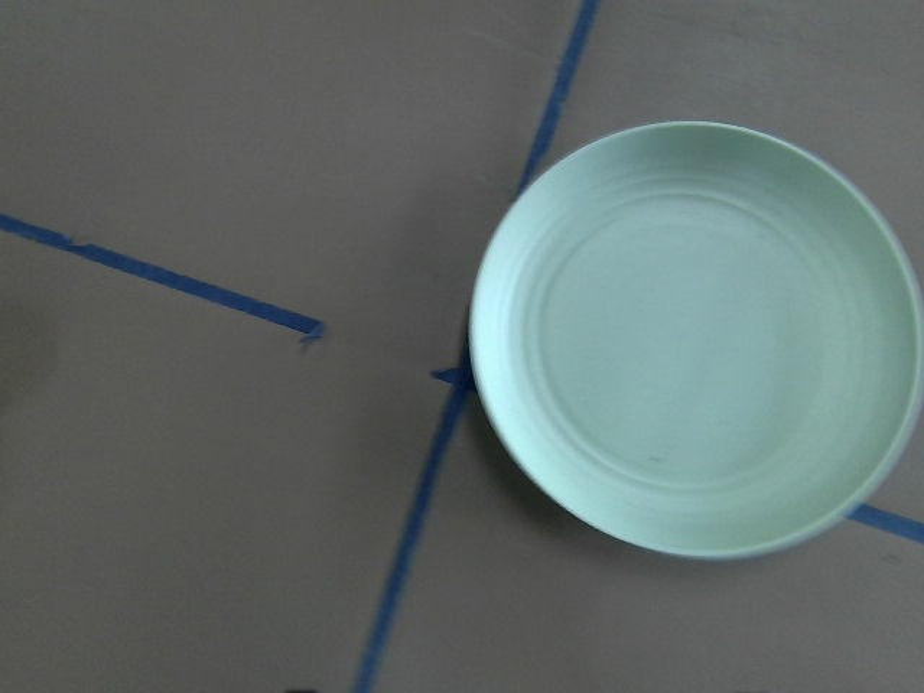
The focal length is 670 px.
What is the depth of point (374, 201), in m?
0.412
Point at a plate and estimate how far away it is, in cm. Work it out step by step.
Position in the image: (695, 331)
Endpoints: (696, 123), (696, 555)
Apparent size = 555 - 123 = 432 px
True size ≈ 22.7 cm
Distance from the camera = focal length · true size / apparent size = 670 · 22.7 / 432 = 35.2 cm
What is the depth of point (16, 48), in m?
0.459
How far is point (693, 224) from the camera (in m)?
0.381
